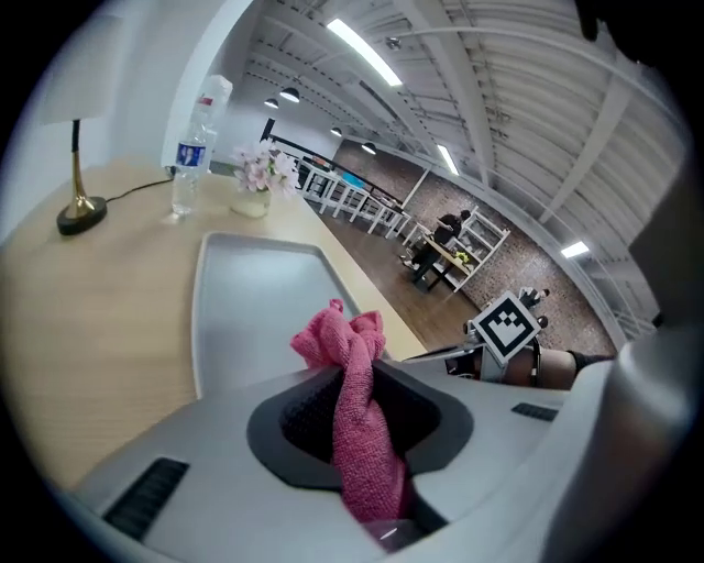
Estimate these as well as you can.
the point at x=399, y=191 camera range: 5.1 meters
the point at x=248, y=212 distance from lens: 0.4 meters
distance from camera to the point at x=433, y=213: 4.5 meters
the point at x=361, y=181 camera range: 3.1 meters
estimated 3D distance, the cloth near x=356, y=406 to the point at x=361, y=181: 3.7 meters
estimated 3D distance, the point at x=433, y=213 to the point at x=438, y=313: 3.4 meters
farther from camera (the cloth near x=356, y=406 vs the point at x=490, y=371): the point at x=490, y=371
